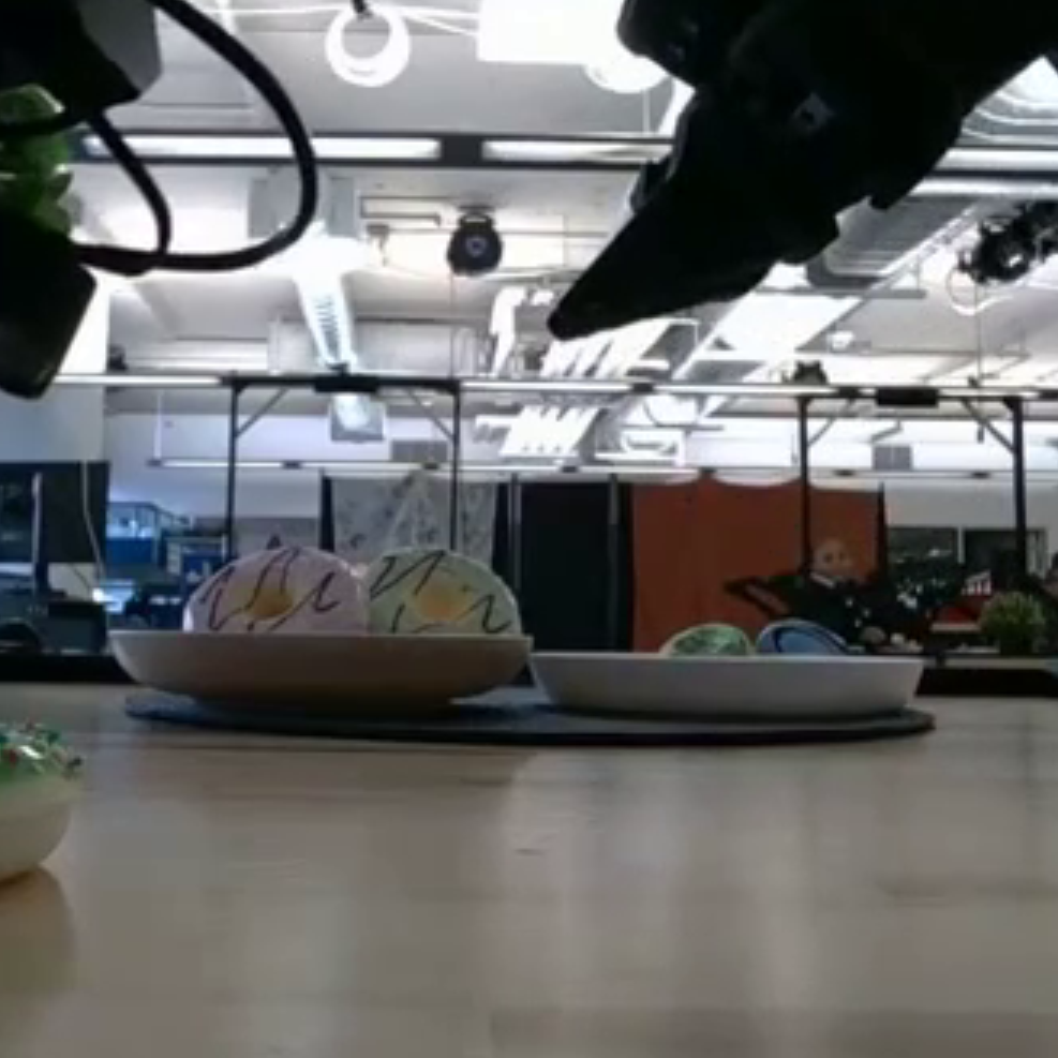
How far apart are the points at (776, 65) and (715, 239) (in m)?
0.060
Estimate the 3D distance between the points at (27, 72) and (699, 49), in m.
0.225
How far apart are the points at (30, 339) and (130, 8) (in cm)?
10.1
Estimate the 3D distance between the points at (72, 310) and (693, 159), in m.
0.199
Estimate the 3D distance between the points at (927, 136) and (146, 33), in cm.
22.3
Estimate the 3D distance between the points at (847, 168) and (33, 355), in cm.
25.6
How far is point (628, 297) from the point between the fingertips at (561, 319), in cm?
3.1
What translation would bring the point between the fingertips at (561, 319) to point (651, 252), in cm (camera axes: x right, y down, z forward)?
2.5, -1.6, -2.9
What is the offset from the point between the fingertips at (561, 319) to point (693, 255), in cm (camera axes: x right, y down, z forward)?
3.8, -1.4, -3.2
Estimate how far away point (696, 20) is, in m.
0.353
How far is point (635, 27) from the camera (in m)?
0.379
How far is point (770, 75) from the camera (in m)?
0.339
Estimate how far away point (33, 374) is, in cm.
34.1
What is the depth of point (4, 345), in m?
0.327
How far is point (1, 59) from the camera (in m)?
0.295
